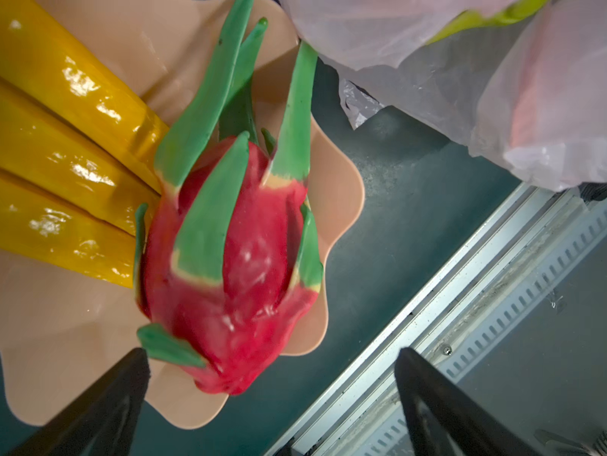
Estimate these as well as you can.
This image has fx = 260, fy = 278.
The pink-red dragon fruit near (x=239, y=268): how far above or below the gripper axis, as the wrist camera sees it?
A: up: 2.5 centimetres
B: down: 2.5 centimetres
A
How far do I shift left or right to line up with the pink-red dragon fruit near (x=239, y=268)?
Left: 1.4 centimetres
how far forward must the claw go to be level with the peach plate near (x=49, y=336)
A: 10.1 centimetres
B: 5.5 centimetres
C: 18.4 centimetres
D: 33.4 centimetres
B
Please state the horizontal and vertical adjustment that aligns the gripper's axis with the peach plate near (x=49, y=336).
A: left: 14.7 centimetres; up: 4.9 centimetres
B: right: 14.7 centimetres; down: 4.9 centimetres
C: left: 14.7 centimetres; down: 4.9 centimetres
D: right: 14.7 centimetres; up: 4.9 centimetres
C
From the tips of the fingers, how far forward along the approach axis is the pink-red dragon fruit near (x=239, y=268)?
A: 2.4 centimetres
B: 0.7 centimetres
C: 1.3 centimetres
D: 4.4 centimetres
A
